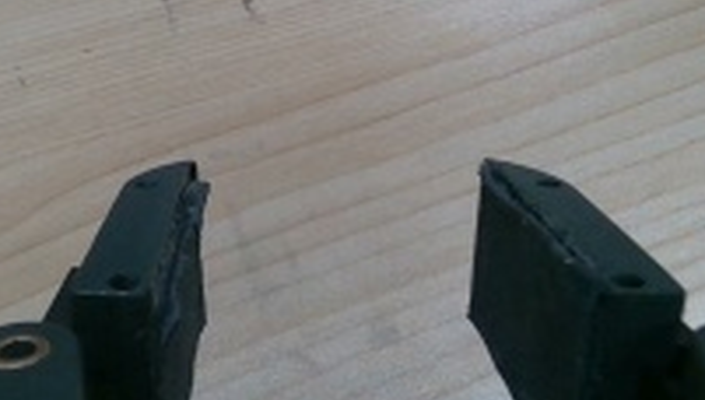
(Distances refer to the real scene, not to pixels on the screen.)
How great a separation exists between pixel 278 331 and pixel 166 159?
0.172 feet

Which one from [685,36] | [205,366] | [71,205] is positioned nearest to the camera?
[205,366]

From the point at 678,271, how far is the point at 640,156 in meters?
0.028

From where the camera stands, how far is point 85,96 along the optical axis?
18.8 cm

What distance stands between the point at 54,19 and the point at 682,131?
0.163m

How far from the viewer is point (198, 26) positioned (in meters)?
0.201

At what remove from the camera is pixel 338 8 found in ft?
0.665

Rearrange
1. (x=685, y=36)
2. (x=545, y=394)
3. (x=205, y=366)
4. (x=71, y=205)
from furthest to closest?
1. (x=685, y=36)
2. (x=71, y=205)
3. (x=205, y=366)
4. (x=545, y=394)

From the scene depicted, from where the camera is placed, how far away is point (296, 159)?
176 mm

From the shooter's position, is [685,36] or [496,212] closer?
[496,212]

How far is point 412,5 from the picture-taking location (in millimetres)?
203

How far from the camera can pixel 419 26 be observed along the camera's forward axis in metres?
0.199

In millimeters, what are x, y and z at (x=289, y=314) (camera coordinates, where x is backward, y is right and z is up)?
(-154, -13, -23)

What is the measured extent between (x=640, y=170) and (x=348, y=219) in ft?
0.209

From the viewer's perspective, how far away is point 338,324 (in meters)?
0.153

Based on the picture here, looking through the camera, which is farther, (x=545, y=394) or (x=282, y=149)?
(x=282, y=149)

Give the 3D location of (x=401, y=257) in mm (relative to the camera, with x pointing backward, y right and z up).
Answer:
(-161, 10, -12)

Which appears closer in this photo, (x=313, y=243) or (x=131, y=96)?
(x=313, y=243)

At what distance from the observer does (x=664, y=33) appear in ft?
0.641

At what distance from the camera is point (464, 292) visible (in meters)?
0.156

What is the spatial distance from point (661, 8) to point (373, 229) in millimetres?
97

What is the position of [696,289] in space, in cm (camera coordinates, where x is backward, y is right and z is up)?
(-15.7, 6.6, -1.7)

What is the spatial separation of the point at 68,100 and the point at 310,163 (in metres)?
0.066
